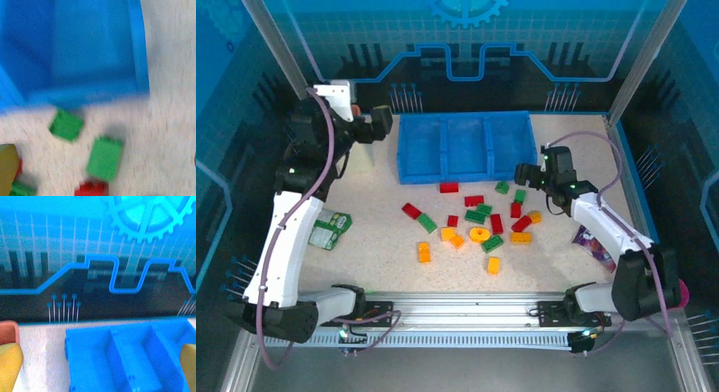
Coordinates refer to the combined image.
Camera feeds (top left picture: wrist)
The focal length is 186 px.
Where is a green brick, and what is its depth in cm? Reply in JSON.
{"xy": [103, 158], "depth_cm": 19.9}
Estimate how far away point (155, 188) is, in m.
0.21
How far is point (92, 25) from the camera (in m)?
0.29
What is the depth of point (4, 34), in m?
0.20
